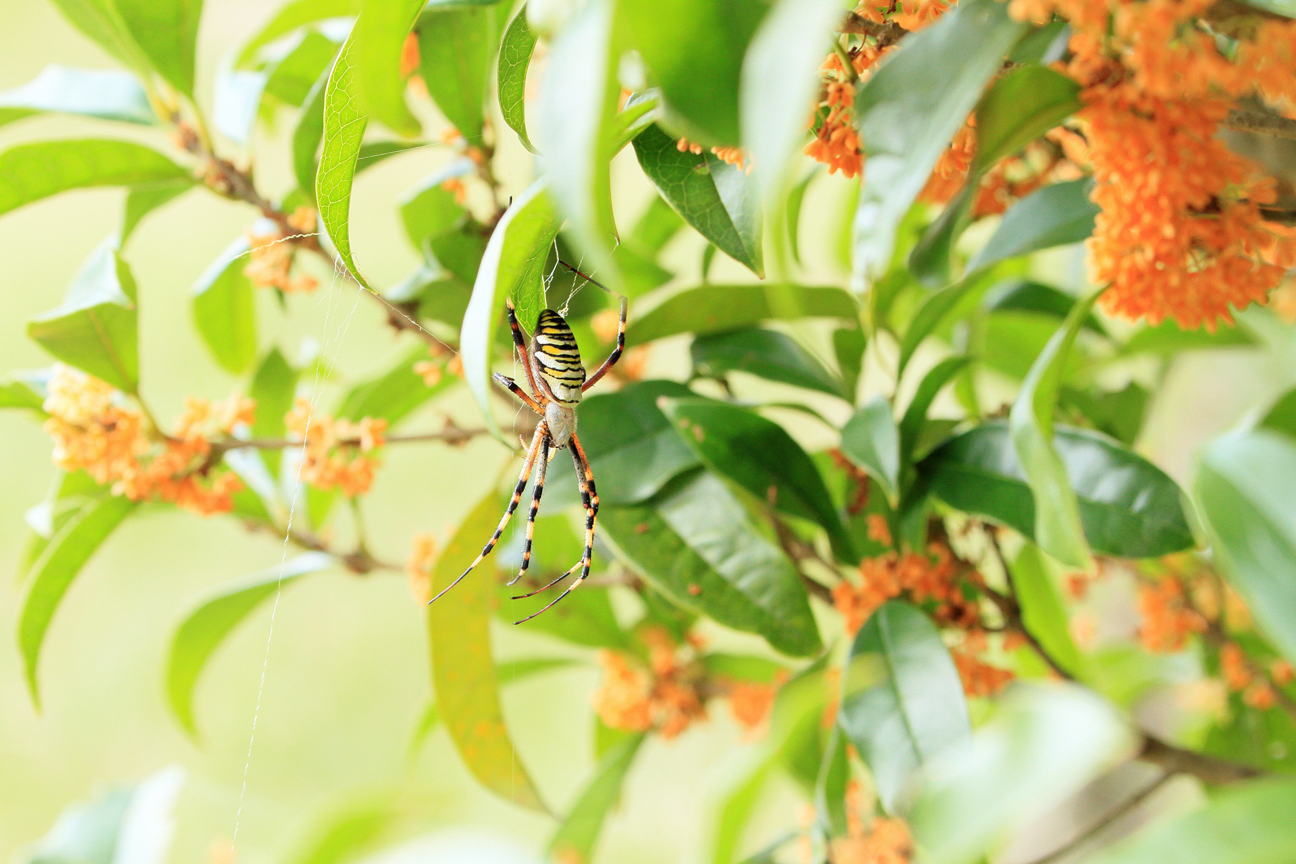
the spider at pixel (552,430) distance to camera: 18 centimeters
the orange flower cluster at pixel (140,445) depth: 17 centimeters
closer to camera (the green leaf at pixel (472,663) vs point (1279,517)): point (1279,517)
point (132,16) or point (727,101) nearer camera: point (727,101)
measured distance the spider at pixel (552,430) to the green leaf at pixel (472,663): 4 centimeters
